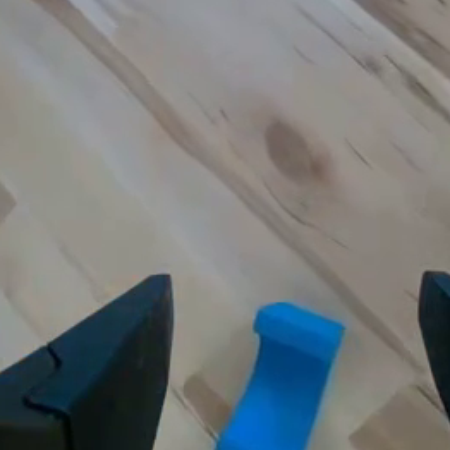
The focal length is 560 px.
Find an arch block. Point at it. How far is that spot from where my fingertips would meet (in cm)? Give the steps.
Where the fingertips would meet: at (302, 296), depth ≈ 10.9 cm
Arch block: at (280, 390), depth ≈ 22.6 cm
Ahead = object depth - fingertip depth = 22.6 - 10.9 = 11.7 cm
Right of the fingertips ≈ 0.3 cm
Down from the fingertips ≈ 5.8 cm
Distance = √(ahead² + right² + down²) = √(11.7² + 0.3² + 5.8²) = 13.1 cm
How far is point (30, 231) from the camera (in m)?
0.286
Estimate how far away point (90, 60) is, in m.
0.280
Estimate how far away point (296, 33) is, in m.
0.246
